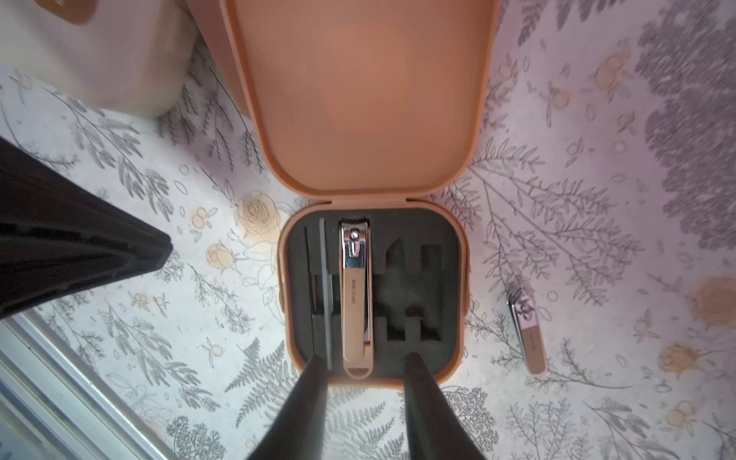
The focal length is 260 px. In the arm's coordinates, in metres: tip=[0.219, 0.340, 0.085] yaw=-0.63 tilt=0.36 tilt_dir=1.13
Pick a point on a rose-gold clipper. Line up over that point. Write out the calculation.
Rose-gold clipper: pixel (356, 299)
Where the gripper would land: (372, 304)
Offset right in the picture ≈ -0.009 m
Offset up in the picture ≈ 0.004 m
Picture right, in the arm's axes = (cos(yaw), sin(yaw)) = (cos(-0.63), sin(-0.63)) = (0.808, -0.589)
Picture up, in the arm's axes = (-sin(yaw), cos(yaw)) = (0.589, 0.808)
Move = offset right · picture right + offset up · picture up = -0.009 · (0.808, -0.589) + 0.004 · (0.589, 0.808) = (-0.005, 0.009) m
New position = tip + move = (0.219, 0.340) + (-0.005, 0.009) = (0.214, 0.349) m
Length of the move = √((-0.005)² + 0.009²) = 0.010 m
Lined up before the move (within 0.02 m)? 0.010 < 0.02, so yes
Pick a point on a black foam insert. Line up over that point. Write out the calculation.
Black foam insert: pixel (415, 245)
Where the gripper would land: (372, 304)
Offset right in the picture ≈ 0.024 m
Offset up in the picture ≈ 0.035 m
Picture right, in the arm's axes = (cos(yaw), sin(yaw)) = (cos(-0.63), sin(-0.63)) = (0.808, -0.589)
Picture up, in the arm's axes = (-sin(yaw), cos(yaw)) = (0.589, 0.808)
Move = offset right · picture right + offset up · picture up = 0.024 · (0.808, -0.589) + 0.035 · (0.589, 0.808) = (0.040, 0.014) m
New position = tip + move = (0.219, 0.340) + (0.040, 0.014) = (0.259, 0.354) m
Length of the move = √(0.040² + 0.014²) = 0.042 m
Lined up before the move (within 0.02 m)? 0.042 ≥ 0.02, so no
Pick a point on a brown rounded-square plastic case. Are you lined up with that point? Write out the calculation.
Brown rounded-square plastic case: pixel (364, 79)
Where the gripper would land: (372, 304)
Offset right in the picture ≈ -0.005 m
Offset up in the picture ≈ 0.112 m
Picture right, in the arm's axes = (cos(yaw), sin(yaw)) = (cos(-0.63), sin(-0.63)) = (0.808, -0.589)
Picture up, in the arm's axes = (-sin(yaw), cos(yaw)) = (0.589, 0.808)
Move = offset right · picture right + offset up · picture up = -0.005 · (0.808, -0.589) + 0.112 · (0.589, 0.808) = (0.062, 0.093) m
New position = tip + move = (0.219, 0.340) + (0.062, 0.093) = (0.281, 0.433) m
Length of the move = √(0.062² + 0.093²) = 0.112 m
Lined up (within 0.02 m)? 0.112 ≥ 0.02, so no
